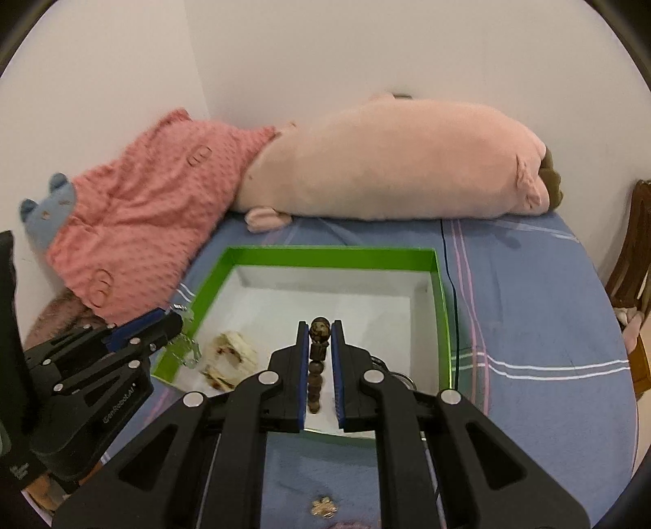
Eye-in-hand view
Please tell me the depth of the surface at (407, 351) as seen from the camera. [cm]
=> That's 25.8 cm.
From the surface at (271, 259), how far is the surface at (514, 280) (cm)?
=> Somewhere around 36.1 cm.
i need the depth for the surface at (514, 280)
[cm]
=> Looks like 29.6 cm.
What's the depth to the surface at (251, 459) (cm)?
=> Its depth is about 4.1 cm.
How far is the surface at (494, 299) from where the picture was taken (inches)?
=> I'd estimate 11.1 in.
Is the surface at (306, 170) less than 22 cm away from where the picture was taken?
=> No.
